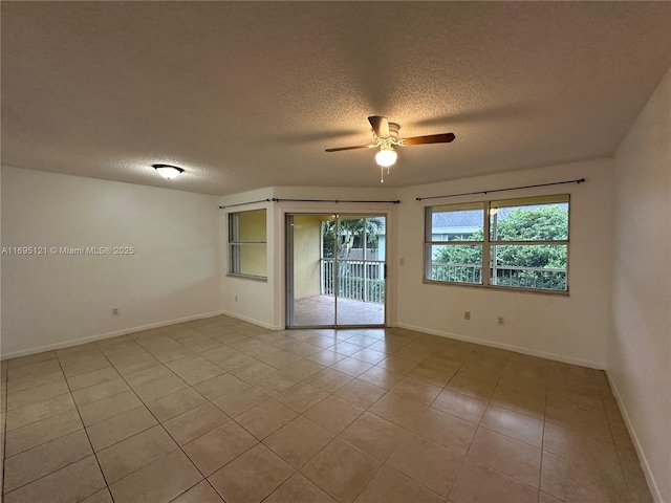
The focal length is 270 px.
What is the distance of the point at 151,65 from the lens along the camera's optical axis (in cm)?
140

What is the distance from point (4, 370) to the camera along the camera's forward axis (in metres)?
3.04

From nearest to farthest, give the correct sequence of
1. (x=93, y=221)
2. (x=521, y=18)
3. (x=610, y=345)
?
(x=521, y=18), (x=610, y=345), (x=93, y=221)

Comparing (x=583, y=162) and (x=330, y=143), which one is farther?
(x=583, y=162)

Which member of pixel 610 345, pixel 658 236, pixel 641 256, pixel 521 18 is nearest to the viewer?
pixel 521 18

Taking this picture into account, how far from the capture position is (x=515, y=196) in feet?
11.3

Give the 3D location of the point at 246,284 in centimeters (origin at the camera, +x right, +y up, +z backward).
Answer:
(-161, -60, -495)

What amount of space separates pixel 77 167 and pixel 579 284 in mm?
6118

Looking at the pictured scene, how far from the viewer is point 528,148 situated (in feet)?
8.62

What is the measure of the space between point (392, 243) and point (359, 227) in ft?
2.40

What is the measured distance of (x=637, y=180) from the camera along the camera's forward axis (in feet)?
6.64

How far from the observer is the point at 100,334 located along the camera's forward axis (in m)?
4.02

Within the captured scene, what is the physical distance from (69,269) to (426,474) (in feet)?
15.9

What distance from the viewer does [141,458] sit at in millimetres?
1814

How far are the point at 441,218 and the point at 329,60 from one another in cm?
334

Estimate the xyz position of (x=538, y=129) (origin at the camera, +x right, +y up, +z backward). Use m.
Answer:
(1.63, 0.98, -2.19)

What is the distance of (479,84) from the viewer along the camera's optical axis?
1557 mm

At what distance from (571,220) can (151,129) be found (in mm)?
4386

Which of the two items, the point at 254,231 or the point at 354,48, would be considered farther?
the point at 254,231

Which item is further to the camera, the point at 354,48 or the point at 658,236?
the point at 658,236

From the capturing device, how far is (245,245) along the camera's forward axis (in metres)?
5.31

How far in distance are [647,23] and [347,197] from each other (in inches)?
136

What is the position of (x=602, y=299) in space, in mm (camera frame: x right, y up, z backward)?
(2937, -525, -2992)
